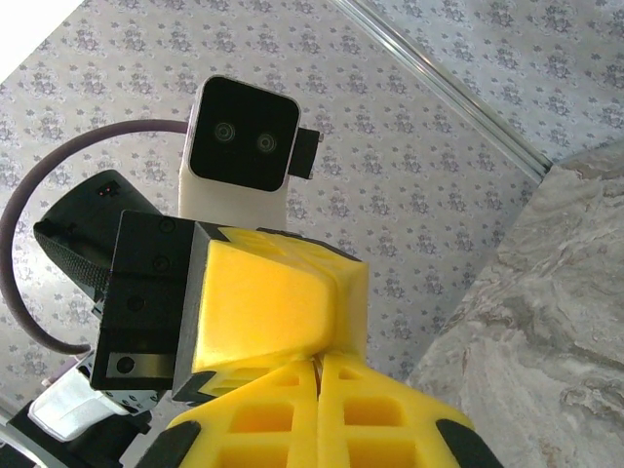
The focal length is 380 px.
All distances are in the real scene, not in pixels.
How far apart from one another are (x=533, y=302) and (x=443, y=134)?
421 millimetres

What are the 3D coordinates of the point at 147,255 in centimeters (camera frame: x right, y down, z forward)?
(-6.3, 0.8, 14.4)

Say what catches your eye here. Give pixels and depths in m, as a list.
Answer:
- key (317,366): 0.086 m

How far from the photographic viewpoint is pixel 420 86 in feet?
2.707

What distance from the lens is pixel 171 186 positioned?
2.416ft

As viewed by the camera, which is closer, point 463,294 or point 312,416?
point 312,416

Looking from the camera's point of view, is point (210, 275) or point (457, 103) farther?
point (457, 103)

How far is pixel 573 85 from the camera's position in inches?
25.15

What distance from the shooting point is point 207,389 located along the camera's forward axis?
110mm

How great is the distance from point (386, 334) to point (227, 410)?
75.1 centimetres

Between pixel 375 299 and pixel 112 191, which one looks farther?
pixel 375 299

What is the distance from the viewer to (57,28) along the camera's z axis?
0.730 meters

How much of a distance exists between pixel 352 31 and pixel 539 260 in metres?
0.587

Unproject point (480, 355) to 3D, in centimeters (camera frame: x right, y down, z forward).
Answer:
(25.4, 18.4, 57.6)

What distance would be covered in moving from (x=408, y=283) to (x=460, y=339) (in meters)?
0.177

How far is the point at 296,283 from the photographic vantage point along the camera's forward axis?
89 millimetres

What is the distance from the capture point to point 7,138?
2.296 feet

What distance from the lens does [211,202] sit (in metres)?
0.164
